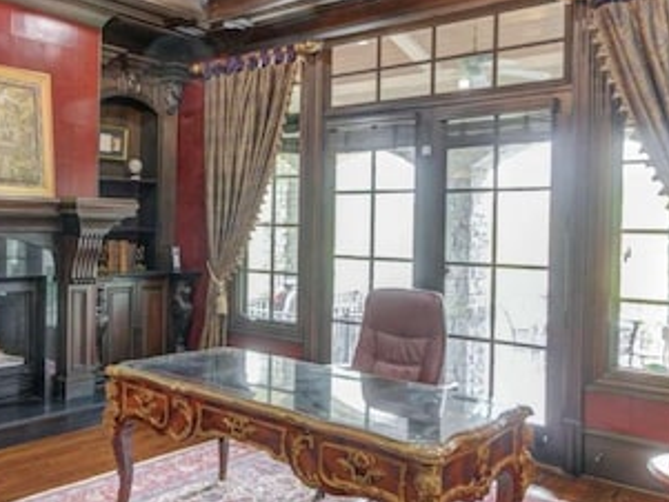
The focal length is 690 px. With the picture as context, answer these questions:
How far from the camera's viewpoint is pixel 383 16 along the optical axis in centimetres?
480

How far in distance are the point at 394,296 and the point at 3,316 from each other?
268 cm

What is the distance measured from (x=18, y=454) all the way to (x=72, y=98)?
2.42m

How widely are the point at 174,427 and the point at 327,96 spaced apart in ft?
10.2

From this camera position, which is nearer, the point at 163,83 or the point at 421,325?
the point at 421,325

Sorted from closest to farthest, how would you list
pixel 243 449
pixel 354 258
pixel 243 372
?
1. pixel 243 372
2. pixel 243 449
3. pixel 354 258

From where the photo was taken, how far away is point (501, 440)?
2.54 m

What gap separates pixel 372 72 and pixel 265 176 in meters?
1.09

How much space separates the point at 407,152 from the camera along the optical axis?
4.84 metres

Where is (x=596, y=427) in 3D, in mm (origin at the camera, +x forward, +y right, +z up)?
(4208, 1374, -959)

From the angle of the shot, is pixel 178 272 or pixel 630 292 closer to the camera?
pixel 630 292

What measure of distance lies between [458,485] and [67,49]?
151 inches

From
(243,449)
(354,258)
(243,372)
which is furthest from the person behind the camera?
(354,258)

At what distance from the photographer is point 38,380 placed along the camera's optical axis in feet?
14.6

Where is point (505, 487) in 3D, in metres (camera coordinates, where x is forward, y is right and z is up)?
(2.69, 0.58, -0.84)

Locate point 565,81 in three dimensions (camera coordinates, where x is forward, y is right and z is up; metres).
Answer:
(4.25, 1.25, 0.96)

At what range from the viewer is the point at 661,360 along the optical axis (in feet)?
13.5

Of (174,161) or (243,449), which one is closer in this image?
(243,449)

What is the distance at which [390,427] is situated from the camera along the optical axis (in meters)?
2.27

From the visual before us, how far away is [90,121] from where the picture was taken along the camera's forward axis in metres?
4.73

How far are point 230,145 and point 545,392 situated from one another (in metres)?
2.82

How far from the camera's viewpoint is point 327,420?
230cm

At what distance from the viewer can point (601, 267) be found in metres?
4.18
